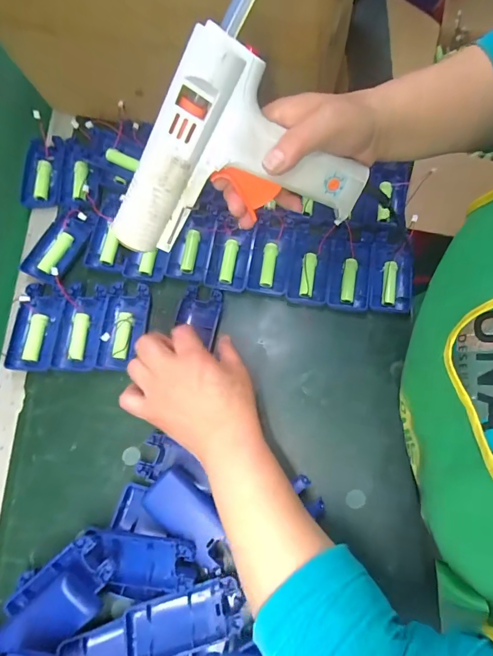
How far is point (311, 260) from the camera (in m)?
0.44
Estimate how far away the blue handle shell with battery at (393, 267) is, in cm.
44.7
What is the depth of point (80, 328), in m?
0.42
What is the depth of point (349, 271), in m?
0.44
